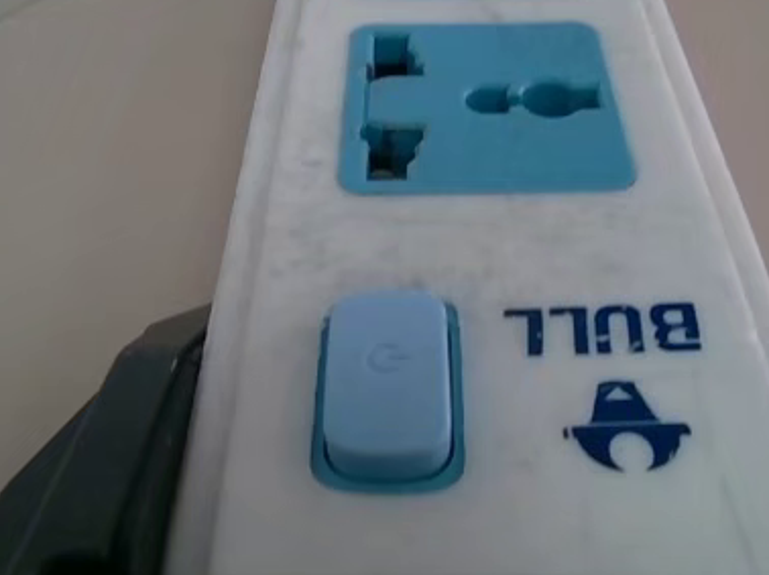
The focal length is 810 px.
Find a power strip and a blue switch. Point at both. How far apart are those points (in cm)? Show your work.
Power strip: pixel (509, 456), depth ≈ 6.5 cm
Blue switch: pixel (387, 433), depth ≈ 6.3 cm
Difference across the image ≈ 1.0 cm
Depth difference = 6.5 − 6.3 = 0.2 cm
Straight-line distance = √(difference across the image² + depth difference²) = √(1.0² + 0.2²) = 1.0 cm
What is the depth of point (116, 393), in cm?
7.2
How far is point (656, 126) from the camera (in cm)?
8.9
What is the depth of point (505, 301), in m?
0.074
